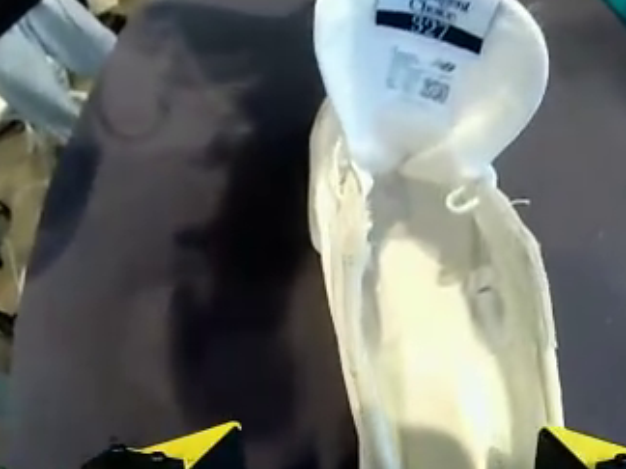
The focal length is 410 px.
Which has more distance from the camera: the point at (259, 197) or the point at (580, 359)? point at (259, 197)
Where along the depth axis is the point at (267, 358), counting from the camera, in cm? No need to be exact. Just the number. 23
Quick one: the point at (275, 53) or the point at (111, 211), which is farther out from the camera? point at (275, 53)
